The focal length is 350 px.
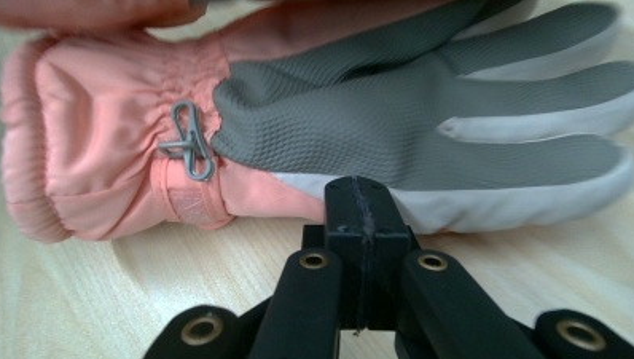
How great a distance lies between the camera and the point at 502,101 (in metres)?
0.129

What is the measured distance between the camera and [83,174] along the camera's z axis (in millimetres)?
115

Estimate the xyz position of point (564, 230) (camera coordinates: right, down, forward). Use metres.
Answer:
(0.095, 0.020, 0.132)

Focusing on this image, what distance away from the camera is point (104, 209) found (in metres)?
0.129

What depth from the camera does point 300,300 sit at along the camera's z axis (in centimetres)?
6.1

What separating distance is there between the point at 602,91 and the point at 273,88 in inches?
4.48

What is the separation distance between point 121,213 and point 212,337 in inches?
3.95

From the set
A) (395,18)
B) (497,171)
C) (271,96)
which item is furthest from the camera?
(395,18)

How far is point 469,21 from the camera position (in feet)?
0.517

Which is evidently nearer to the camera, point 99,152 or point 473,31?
point 99,152

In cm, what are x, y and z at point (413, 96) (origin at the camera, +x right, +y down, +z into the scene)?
(3.5, -3.0, 12.7)

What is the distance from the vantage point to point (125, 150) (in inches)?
4.91

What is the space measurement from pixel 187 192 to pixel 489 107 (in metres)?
0.117

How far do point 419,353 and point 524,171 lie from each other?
2.49 inches

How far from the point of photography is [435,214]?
0.344 feet

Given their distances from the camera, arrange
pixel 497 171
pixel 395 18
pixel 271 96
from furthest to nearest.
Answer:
pixel 395 18, pixel 271 96, pixel 497 171

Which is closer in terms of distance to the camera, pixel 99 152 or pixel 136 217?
pixel 99 152

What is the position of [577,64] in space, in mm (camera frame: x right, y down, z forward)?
(103, -45, 135)

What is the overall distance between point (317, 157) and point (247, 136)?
0.078 feet

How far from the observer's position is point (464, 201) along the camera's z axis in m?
0.100

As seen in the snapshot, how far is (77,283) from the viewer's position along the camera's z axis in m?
0.161

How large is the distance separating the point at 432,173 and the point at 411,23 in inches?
3.10

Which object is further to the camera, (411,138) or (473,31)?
(473,31)
